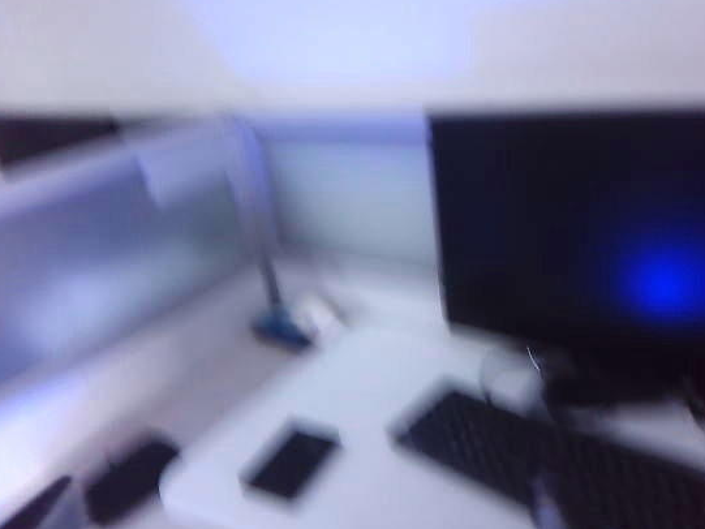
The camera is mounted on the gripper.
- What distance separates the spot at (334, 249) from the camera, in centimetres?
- 109.1 cm.
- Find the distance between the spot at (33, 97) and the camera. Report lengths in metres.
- Estimated at 1.533 m.
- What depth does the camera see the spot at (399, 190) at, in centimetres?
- About 94.4 cm.
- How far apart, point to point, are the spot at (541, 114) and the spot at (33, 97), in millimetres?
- About 1380 mm.
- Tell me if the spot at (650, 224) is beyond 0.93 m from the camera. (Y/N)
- N
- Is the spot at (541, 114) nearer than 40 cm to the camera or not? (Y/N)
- N
